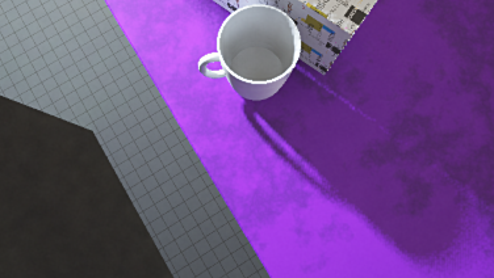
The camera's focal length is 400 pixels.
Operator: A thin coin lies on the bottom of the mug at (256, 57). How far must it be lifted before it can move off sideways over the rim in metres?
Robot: 0.11 meters.
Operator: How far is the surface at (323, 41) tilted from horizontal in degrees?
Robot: 90°.
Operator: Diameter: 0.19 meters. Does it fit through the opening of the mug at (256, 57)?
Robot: No.
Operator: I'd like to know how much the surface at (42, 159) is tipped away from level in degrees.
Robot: 90°.
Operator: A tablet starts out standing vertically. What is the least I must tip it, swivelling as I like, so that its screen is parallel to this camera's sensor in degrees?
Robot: 83°.
